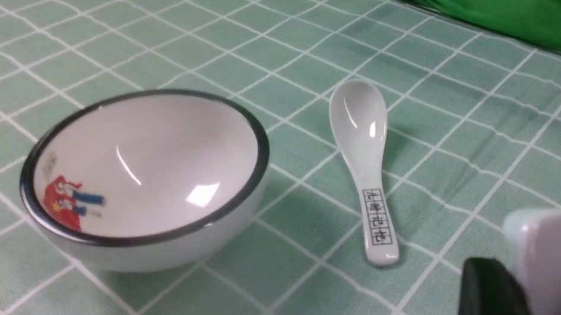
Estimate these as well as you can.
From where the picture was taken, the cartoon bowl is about 29.7 centimeters away.
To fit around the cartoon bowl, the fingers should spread 10.9 centimeters.
